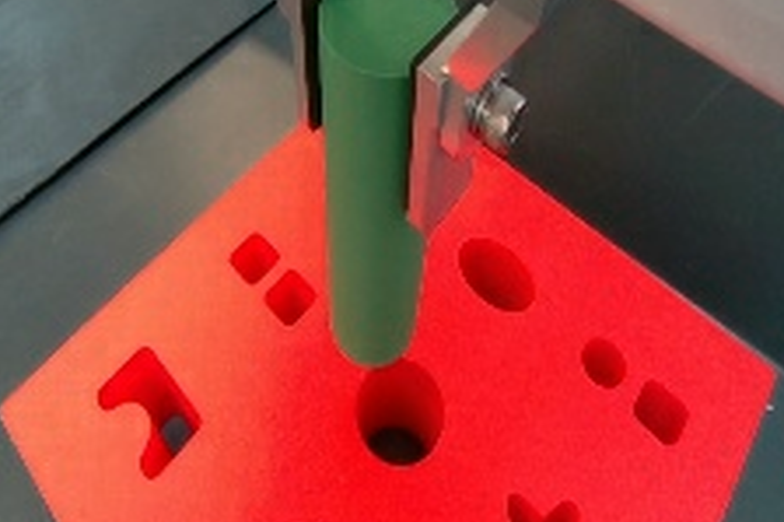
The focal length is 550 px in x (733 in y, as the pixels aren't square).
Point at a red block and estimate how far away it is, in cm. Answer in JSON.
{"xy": [526, 506], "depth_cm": 20.3}
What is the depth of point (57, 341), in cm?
29.3
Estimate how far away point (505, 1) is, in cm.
11.0
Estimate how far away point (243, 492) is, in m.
0.204
